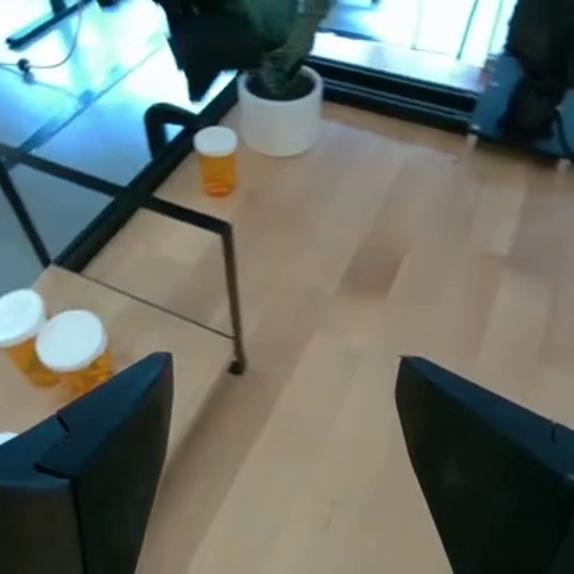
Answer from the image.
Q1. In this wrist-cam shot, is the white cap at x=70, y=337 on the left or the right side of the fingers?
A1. left

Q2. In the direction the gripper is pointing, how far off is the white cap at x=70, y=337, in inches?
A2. 8.7

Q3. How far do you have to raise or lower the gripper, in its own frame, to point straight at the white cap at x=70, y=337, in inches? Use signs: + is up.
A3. -3.6

